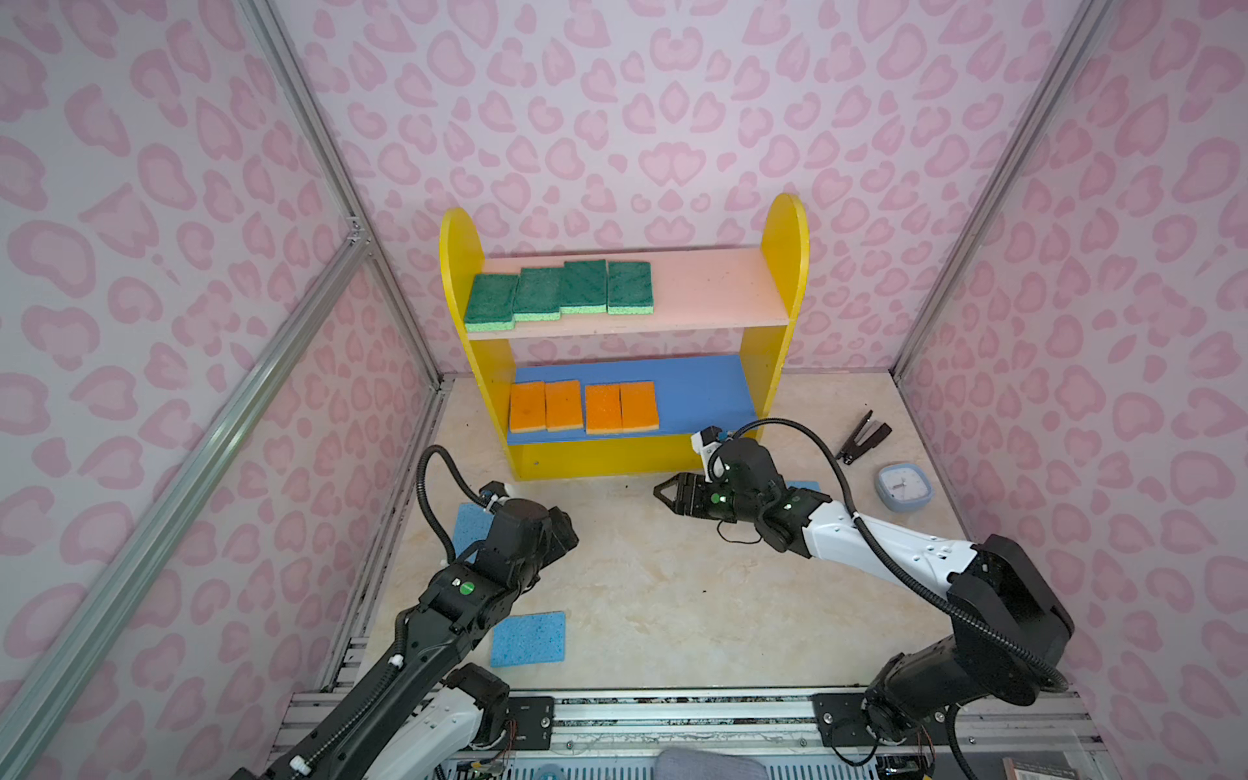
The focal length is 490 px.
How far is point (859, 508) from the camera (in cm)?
99.0
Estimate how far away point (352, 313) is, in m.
0.95
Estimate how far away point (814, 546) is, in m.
0.60
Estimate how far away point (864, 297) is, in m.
1.10
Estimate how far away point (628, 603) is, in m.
0.87
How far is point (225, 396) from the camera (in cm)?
66.3
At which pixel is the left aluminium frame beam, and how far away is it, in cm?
(329, 284), 82.6 cm
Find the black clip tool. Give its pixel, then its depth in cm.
(853, 449), 105.0 cm
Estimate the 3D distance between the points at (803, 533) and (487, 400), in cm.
54.9
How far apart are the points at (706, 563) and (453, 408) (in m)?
0.70
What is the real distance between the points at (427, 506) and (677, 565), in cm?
50.2
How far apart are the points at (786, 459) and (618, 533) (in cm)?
40.5
